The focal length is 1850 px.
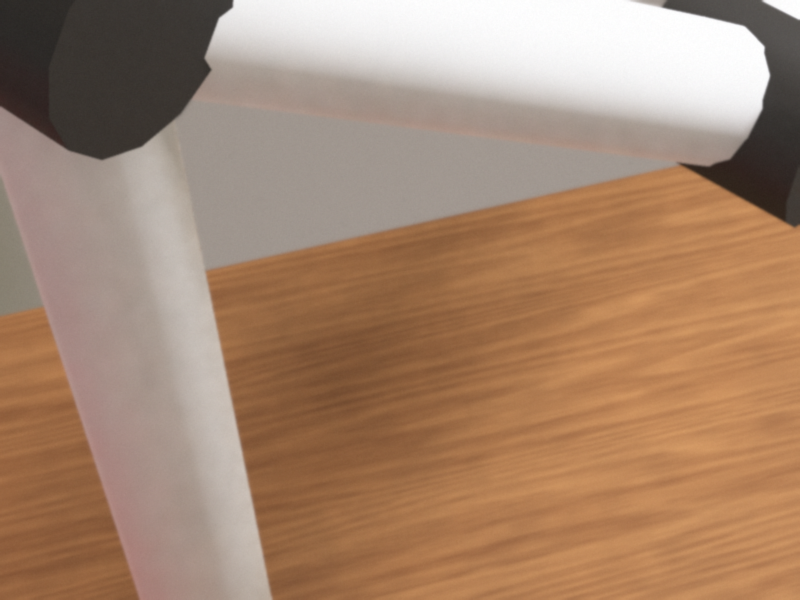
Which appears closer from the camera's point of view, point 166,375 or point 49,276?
point 49,276

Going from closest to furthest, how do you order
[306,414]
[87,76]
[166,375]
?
1. [87,76]
2. [166,375]
3. [306,414]

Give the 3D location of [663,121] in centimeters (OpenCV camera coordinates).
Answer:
(8.1, -5.5, 57.0)

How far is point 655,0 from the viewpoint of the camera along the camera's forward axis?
2.185 meters

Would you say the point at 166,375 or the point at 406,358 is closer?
the point at 166,375

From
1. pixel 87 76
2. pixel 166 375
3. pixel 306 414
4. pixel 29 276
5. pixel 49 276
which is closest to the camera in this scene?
pixel 87 76

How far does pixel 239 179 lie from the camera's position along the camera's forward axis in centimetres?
201.8

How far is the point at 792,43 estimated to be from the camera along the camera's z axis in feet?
1.974

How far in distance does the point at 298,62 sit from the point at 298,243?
1.490 metres

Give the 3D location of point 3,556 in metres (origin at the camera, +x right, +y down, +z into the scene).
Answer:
(-0.194, 0.126, 0.904)

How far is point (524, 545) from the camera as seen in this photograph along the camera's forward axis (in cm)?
90.4

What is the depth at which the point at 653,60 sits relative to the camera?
558mm

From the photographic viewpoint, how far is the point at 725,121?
588mm

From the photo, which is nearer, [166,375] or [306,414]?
[166,375]

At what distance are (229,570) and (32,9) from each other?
290mm

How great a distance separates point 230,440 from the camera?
0.602 metres

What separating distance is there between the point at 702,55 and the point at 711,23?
0.022m

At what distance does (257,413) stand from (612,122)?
0.435 m

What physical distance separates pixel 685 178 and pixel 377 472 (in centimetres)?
26.2

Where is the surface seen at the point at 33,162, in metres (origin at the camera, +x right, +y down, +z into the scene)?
(-0.092, -0.035, 0.465)

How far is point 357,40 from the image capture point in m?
0.481

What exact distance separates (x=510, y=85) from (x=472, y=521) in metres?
0.426

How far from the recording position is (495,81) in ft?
1.700
